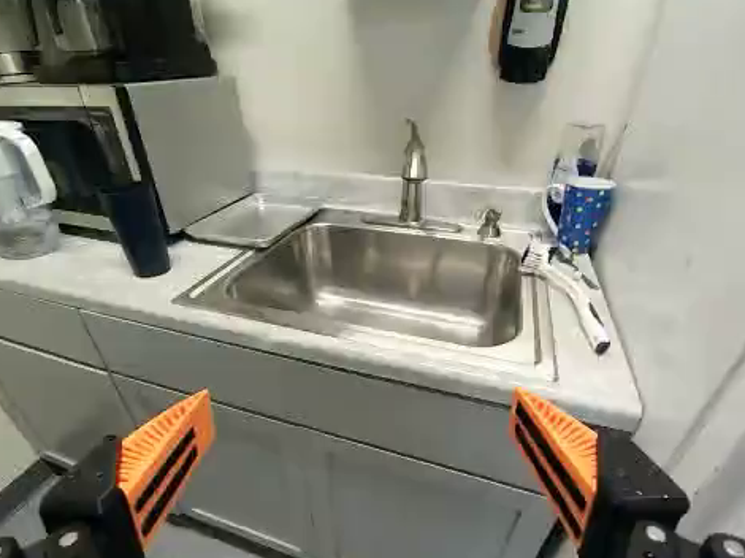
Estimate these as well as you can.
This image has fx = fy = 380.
Measure the pitcher at [3, 187] to the handle at [552, 210], straight line. Answer in inches.
43.0
Need depth of the flat metal tray at [251, 219] from the camera. Answer in inches.
37.2
How far is the dark blue tumbler at [135, 230] located from the faucet at [412, 179], in inches?
23.4
What distance separates the white-handled brush at [569, 289] from the flat metal tray at [251, 219], in inches?
28.5
